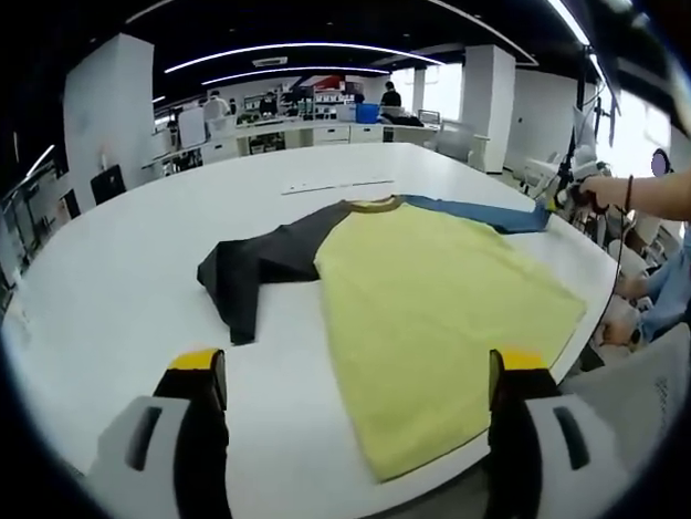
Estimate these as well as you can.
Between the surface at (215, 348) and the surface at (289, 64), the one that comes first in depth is the surface at (215, 348).
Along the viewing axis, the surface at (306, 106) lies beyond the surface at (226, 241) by 169.0 in.
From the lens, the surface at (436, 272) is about 11.4 in away.
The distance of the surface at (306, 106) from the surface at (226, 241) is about 221.0 in.
